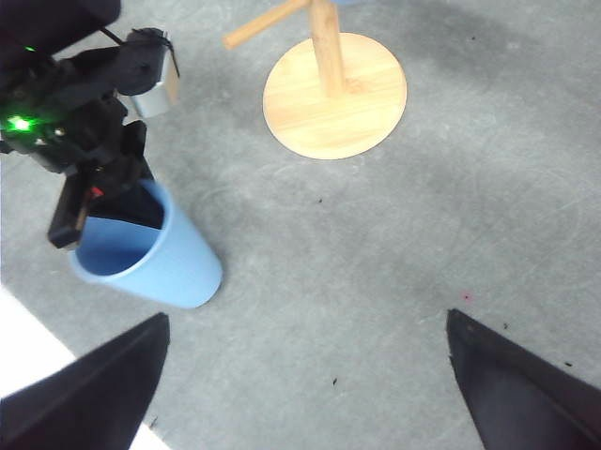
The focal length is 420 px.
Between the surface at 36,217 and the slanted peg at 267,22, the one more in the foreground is the slanted peg at 267,22.
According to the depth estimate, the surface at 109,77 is 23.6 centimeters from the camera.
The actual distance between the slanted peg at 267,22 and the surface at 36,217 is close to 32.6 centimeters.
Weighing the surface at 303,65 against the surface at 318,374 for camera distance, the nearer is the surface at 318,374.
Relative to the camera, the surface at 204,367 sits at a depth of 37.6 centimeters.
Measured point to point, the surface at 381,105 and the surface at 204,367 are 30.0 centimeters apart.
